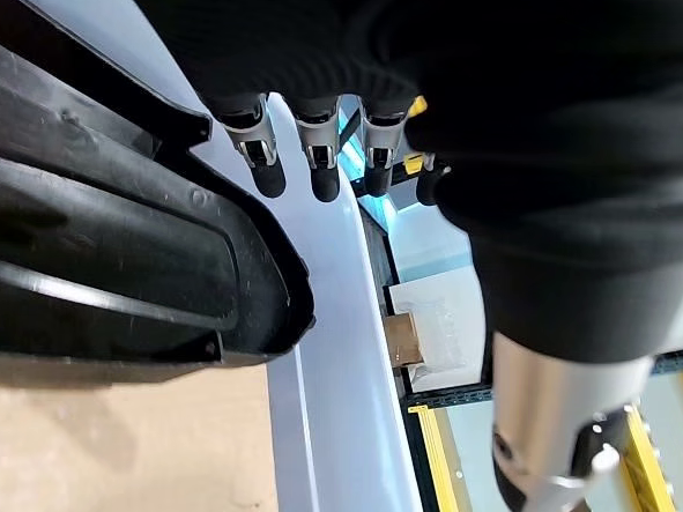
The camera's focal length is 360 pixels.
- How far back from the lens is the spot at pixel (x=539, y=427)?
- 7.2 centimeters
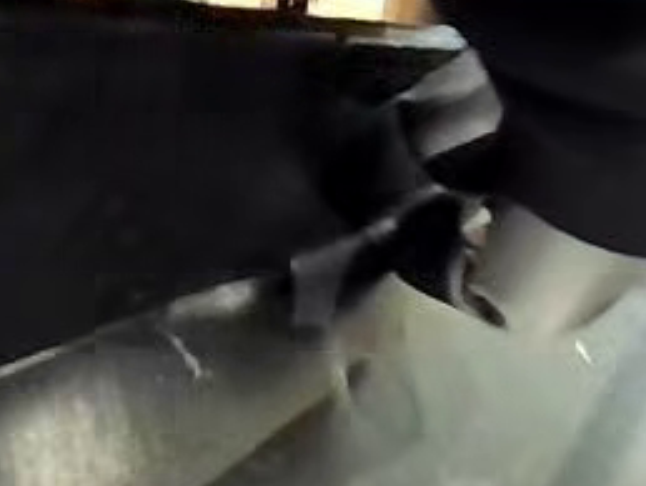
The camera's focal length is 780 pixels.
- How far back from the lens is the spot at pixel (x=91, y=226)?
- 9.3 centimeters
